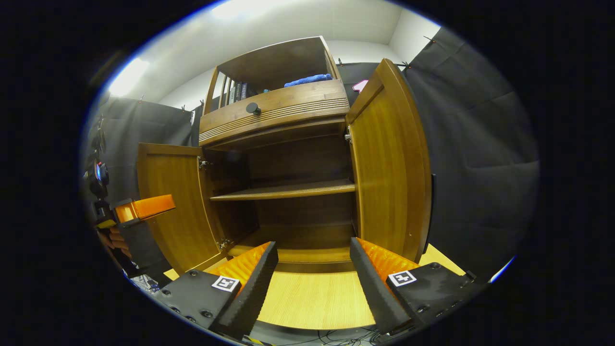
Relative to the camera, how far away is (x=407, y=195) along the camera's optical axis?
155 mm

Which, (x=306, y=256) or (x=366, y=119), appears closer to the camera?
(x=366, y=119)

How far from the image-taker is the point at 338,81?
40.8 centimetres

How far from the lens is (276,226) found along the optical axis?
2.898 feet

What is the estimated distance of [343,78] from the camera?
100.7 centimetres

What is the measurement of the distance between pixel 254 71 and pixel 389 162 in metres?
0.97

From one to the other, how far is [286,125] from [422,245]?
473 mm

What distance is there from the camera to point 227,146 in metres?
0.57

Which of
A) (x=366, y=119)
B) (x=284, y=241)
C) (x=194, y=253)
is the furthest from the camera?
(x=284, y=241)

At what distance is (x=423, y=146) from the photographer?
11.5 cm

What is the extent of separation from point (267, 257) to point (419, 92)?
1.63 m

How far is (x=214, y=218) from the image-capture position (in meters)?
0.53

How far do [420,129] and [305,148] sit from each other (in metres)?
0.73

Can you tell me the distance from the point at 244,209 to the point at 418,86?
180.6cm

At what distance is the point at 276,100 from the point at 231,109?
0.18 meters

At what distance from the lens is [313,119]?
1.430ft

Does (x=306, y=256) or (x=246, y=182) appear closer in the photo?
(x=306, y=256)

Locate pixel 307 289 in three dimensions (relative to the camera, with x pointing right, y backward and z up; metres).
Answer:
(-0.004, -0.376, -0.424)

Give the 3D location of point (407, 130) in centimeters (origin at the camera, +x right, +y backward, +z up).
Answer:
(10.7, -13.2, 5.6)

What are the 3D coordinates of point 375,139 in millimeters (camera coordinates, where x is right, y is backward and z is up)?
(116, -238, 72)

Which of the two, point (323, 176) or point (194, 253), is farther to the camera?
point (323, 176)

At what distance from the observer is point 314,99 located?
419 millimetres

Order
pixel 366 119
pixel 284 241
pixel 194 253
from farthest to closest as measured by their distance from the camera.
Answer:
1. pixel 284 241
2. pixel 194 253
3. pixel 366 119
